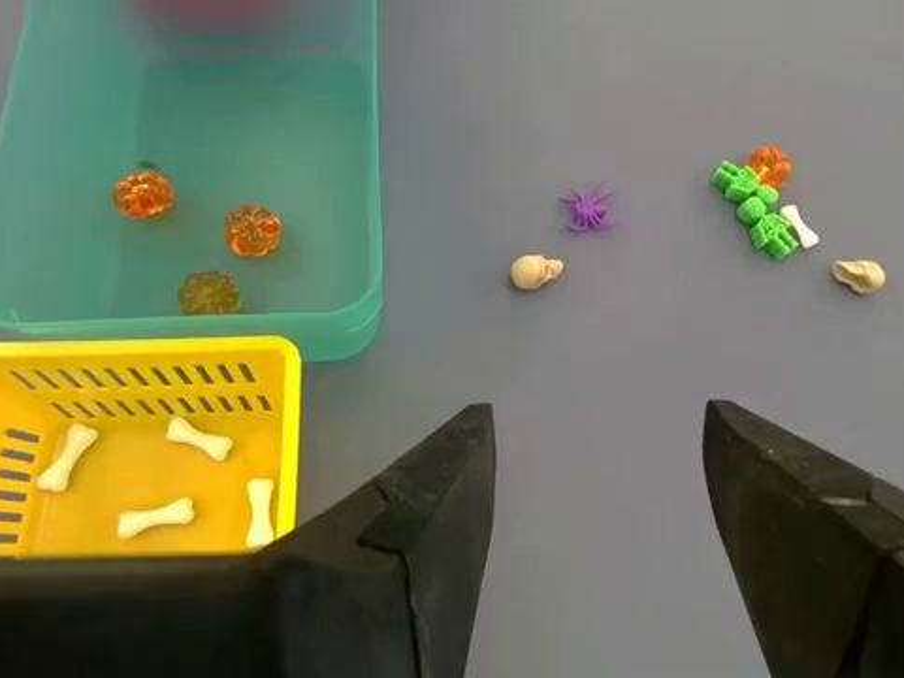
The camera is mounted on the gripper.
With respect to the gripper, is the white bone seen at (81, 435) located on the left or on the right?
Left, as far as I can tell.
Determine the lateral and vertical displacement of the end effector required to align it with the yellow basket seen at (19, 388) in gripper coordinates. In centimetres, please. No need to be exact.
The alignment correction needed for the yellow basket seen at (19, 388) in the tool frame is 19 centimetres left and 3 centimetres down.
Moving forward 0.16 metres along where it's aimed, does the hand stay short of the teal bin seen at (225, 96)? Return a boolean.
true
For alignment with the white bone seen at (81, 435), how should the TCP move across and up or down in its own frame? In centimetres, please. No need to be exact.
In gripper coordinates, pointing the fingers straight at the white bone seen at (81, 435) calls for a shift of 18 centimetres left and 6 centimetres down.
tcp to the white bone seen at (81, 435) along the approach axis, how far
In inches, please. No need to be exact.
4 inches more.
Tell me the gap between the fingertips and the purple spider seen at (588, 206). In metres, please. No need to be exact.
My estimate: 0.21 metres.
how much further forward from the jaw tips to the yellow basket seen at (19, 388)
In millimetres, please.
Still 91 millimetres.
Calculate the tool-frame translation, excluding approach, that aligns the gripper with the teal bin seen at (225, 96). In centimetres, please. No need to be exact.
The alignment correction needed for the teal bin seen at (225, 96) in the tool frame is 17 centimetres left and 6 centimetres up.
